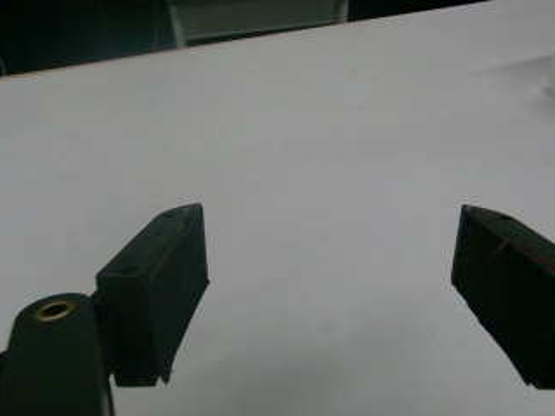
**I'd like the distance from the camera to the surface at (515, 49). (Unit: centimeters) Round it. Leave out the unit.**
39

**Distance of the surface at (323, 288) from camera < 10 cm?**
No.

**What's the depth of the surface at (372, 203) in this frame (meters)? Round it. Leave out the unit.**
0.22

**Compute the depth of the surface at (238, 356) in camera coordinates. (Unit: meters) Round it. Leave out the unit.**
0.16

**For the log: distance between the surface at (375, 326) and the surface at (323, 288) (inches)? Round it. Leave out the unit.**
1

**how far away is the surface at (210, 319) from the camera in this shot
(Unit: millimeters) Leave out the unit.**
170

